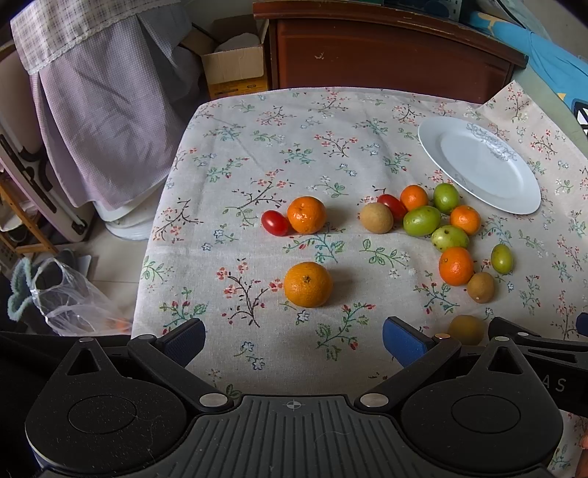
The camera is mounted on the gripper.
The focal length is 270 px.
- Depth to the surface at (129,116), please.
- approx. 415 mm
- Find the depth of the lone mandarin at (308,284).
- approx. 188 mm
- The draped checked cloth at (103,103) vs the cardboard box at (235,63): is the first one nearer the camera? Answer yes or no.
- yes
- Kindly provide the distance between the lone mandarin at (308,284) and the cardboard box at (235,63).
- approx. 492 mm
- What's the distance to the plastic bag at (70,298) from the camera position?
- approx. 417 mm
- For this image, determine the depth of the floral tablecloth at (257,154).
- approx. 312 mm
